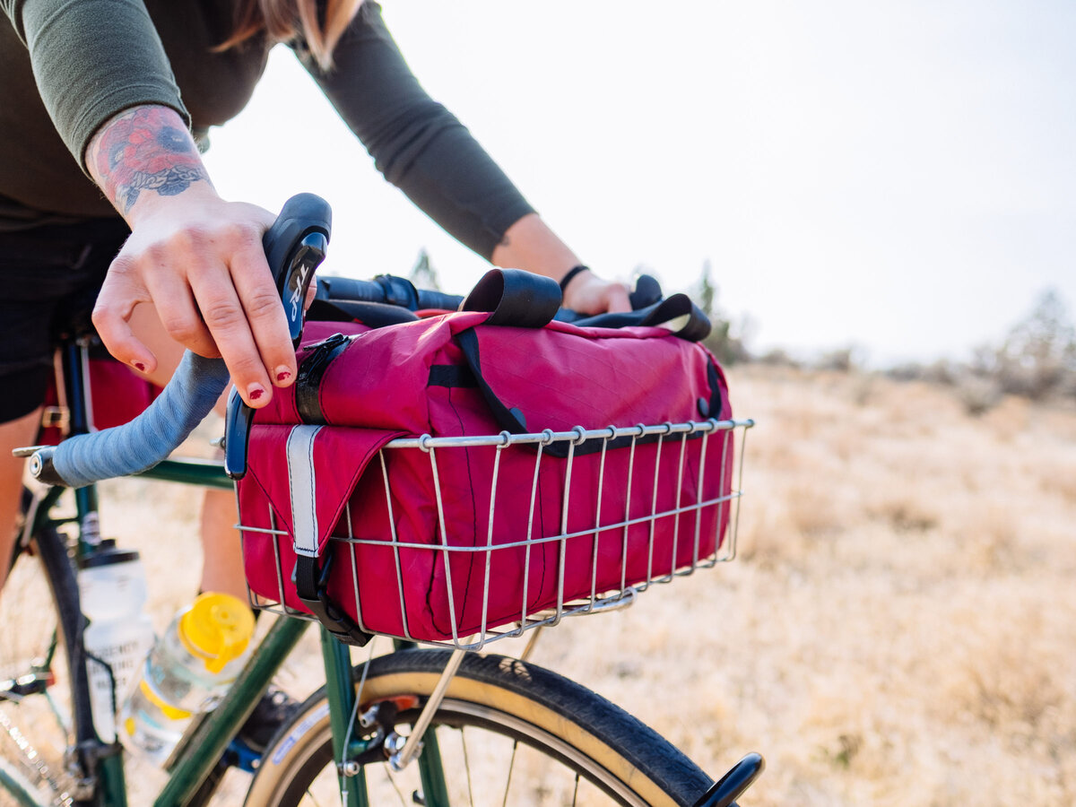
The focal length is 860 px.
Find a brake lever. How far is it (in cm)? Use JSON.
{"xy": [292, 286], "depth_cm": 40.0}
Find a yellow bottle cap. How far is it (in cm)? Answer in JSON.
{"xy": [216, 629], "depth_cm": 76.4}
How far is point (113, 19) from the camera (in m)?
0.450
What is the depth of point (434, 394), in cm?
44.2
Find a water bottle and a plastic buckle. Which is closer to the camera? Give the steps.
Water bottle: at (113, 629), depth ~ 82.9 cm
Plastic buckle: at (323, 603), depth ~ 46.6 cm
Compare the depths: 46.6 < 82.9
Closer: plastic buckle
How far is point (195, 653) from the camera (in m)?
0.758
